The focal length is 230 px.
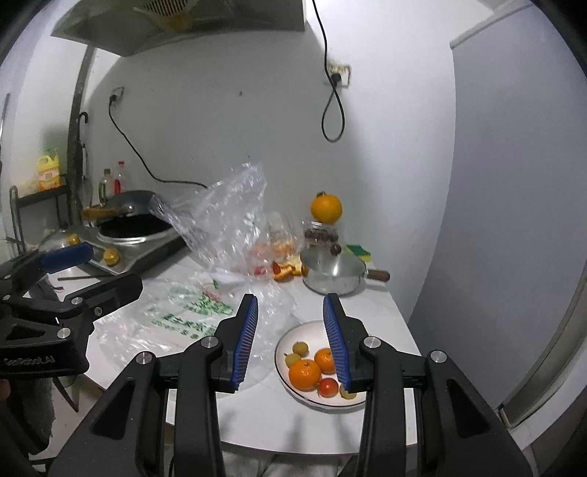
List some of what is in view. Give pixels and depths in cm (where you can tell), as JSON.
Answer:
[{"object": "white plate", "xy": [308, 332], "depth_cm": 36.6}, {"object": "small red fruit", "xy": [327, 387], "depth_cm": 25.0}, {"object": "steel pot", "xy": [332, 273]}]

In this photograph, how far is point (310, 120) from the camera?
688 millimetres

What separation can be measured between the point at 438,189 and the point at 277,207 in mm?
618

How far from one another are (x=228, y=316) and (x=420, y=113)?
34.65 inches

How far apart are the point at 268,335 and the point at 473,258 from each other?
0.488 metres

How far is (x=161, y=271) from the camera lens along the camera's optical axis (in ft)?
1.723

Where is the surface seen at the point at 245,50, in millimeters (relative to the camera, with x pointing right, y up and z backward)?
(-163, 709, -613)

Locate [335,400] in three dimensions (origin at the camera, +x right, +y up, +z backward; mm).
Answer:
(62, -217, -246)

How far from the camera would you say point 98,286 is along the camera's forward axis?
88 millimetres

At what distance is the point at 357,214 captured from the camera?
77.3cm

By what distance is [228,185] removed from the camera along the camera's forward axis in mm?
496

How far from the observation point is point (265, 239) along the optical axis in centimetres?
55.1

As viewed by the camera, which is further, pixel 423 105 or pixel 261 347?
pixel 423 105

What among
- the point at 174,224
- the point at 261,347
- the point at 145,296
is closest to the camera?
the point at 261,347

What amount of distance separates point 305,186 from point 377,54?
1.954 feet

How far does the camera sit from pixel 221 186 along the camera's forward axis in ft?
1.586

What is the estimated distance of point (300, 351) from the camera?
317mm

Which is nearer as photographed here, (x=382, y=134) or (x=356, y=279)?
(x=356, y=279)
